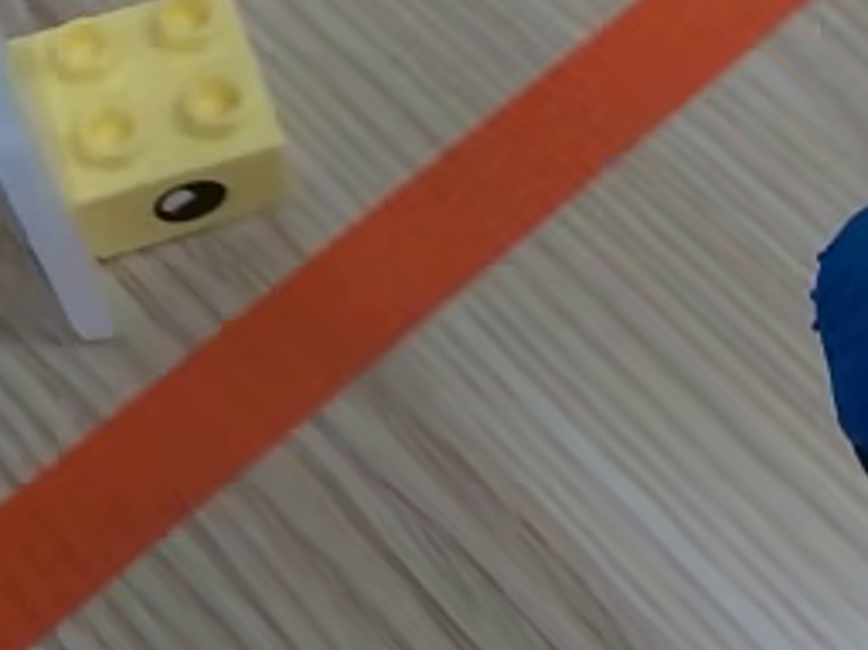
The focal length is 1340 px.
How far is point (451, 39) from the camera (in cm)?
22.5
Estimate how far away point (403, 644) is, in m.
0.182
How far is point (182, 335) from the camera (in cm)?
20.3
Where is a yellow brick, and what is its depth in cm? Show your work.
Pixel: (148, 100)
Edges: (114, 13), (188, 232)
Span in pixels = sqrt((188 - 114)^2 + (232 - 13)^2) = 231 px
Actual span ≈ 3.5 cm
Depth = focal length * actual span / span in pixels = 1340 * 3.5 / 231 = 20.3 cm
